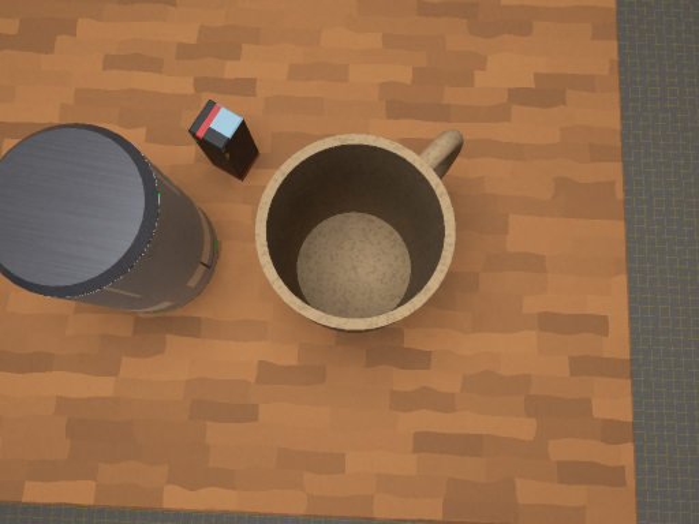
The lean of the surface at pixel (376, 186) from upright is 1 degree.
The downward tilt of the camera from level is 81 degrees.
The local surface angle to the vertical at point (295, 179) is 0 degrees.
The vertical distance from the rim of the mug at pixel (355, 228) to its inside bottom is 10.5 cm.
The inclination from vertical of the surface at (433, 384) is 90 degrees.
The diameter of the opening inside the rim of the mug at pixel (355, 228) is 7.3 cm.
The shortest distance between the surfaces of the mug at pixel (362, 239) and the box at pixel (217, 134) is 4.7 cm.
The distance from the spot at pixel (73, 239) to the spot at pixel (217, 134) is 9.7 cm.
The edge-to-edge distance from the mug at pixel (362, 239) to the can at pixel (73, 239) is 4.1 cm.
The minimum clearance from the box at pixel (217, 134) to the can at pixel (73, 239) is 2.6 cm.
